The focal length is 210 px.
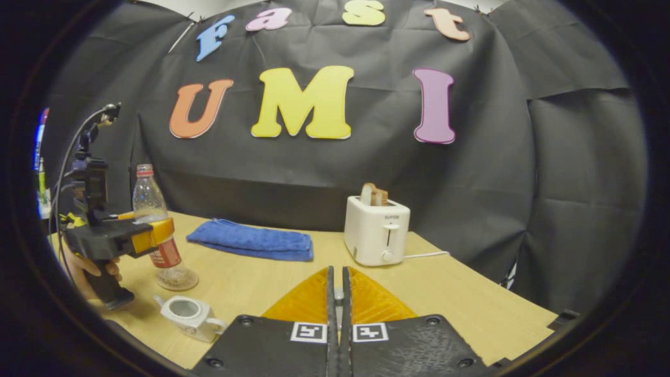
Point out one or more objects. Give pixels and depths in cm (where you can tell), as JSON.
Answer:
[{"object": "bottle", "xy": [149, 199]}, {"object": "small white teapot", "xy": [187, 312]}, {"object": "wooden table", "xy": [454, 300], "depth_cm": 30.8}, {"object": "white toaster", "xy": [376, 237], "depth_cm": 48.3}, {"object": "folded blue towel", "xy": [252, 239], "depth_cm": 57.5}]

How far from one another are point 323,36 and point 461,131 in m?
0.70

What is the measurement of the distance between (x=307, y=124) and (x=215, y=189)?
0.47 m

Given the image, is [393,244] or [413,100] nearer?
[393,244]

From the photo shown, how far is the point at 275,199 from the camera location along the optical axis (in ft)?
2.51

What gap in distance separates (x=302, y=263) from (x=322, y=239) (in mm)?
205

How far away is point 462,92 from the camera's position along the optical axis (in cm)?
61.4

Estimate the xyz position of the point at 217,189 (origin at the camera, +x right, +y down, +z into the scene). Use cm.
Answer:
(-47.4, 0.3, 76.4)

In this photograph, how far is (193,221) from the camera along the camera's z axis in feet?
2.37

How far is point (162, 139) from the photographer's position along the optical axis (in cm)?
73.8

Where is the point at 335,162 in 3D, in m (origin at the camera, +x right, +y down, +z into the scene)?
(0.001, -0.101, 0.720)

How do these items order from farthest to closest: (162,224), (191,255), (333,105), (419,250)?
(333,105) → (419,250) → (191,255) → (162,224)

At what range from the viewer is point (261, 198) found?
2.514 feet

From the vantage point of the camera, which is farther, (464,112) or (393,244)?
(464,112)

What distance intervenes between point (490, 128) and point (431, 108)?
251mm

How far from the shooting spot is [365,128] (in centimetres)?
69.5

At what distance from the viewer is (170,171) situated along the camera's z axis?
2.495ft

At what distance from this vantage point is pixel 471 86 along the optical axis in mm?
601
